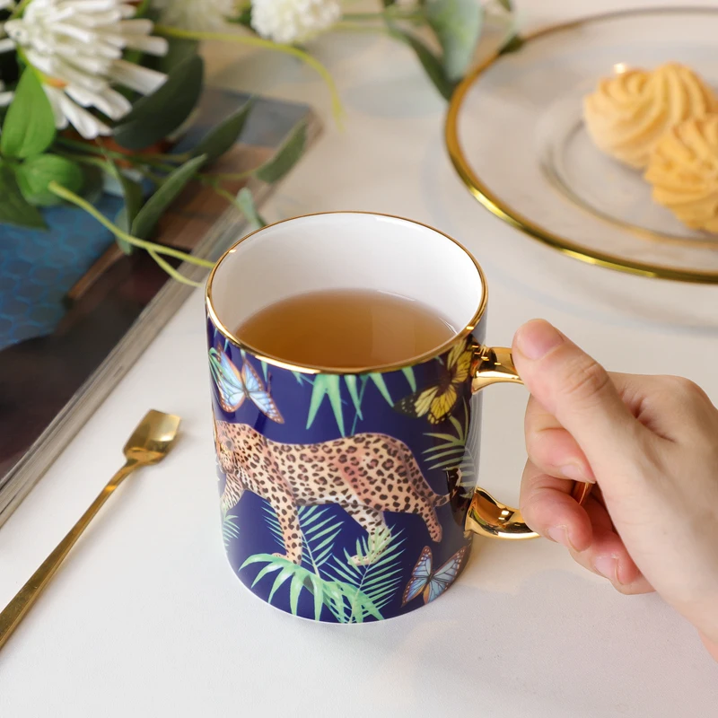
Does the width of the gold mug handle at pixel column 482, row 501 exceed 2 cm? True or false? true
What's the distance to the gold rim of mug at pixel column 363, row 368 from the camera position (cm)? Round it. ~34 cm
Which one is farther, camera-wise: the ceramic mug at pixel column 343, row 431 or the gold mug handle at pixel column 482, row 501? the gold mug handle
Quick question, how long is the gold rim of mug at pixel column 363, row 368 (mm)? ~78 mm
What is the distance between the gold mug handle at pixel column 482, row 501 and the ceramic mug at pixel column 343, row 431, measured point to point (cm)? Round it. ~8 cm
